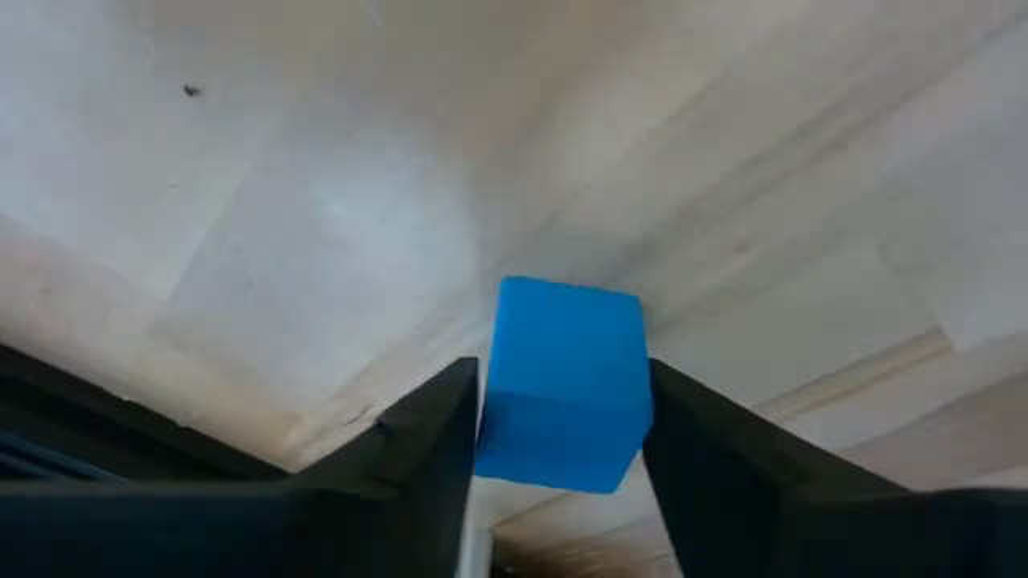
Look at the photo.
In camera coordinates, the blue cube at pixel (569, 402) has a depth of 88 mm.
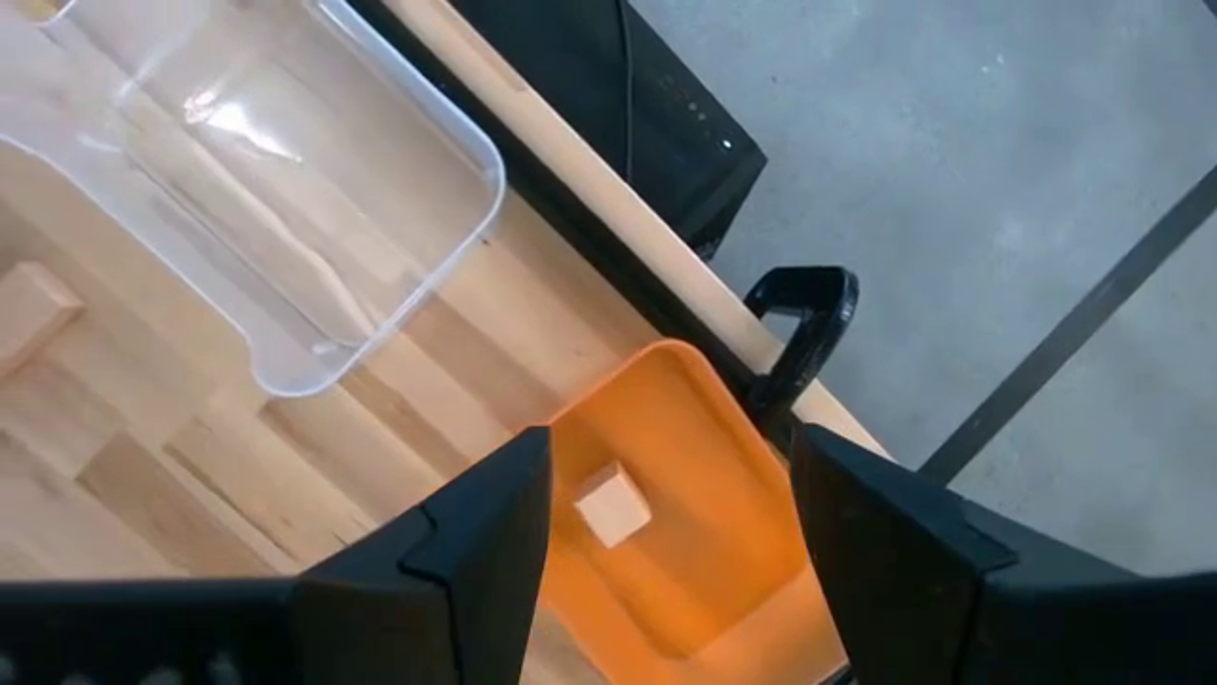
In camera coordinates, the orange bin at pixel (687, 606) has a depth of 363 mm.
